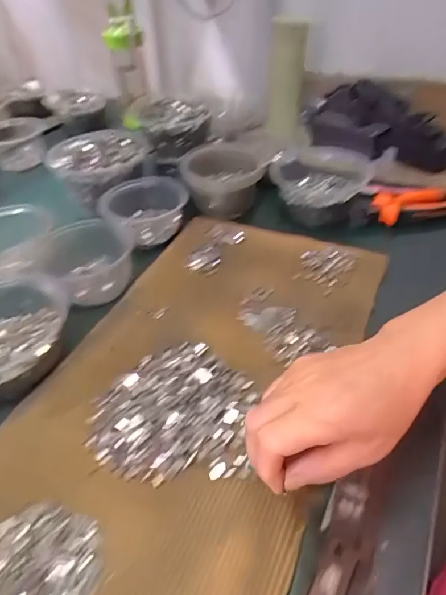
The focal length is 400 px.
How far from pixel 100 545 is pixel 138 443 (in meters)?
0.073

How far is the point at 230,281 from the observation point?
19.11 inches

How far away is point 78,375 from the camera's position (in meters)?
0.401

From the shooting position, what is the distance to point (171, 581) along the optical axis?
10.12 inches

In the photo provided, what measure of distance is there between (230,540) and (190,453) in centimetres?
7.0

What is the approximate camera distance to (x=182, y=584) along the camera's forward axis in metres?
0.255

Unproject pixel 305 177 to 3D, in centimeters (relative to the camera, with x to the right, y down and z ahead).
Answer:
(12.5, -18.3, 61.0)

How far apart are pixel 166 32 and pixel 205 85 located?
0.234 m

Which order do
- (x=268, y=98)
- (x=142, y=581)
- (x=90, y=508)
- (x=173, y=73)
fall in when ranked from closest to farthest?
1. (x=142, y=581)
2. (x=90, y=508)
3. (x=268, y=98)
4. (x=173, y=73)

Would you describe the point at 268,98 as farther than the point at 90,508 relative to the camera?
Yes

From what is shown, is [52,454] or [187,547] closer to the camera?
[187,547]

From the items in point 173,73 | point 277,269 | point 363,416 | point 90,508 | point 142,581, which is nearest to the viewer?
point 363,416

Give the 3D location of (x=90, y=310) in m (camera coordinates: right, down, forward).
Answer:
(-0.152, 0.015, 0.460)

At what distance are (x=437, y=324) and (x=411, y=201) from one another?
0.321 meters

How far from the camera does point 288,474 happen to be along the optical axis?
0.253 meters

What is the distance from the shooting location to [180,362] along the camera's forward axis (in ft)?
1.244

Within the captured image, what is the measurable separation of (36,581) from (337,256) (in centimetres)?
41.3

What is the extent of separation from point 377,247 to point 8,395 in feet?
1.644

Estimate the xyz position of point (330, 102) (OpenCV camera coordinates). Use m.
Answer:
(0.195, -0.354, 0.730)

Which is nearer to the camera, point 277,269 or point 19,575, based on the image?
point 19,575

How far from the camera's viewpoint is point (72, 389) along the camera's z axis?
15.42 inches

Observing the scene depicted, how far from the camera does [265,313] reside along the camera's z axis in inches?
16.81

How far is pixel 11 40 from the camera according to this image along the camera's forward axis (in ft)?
3.598
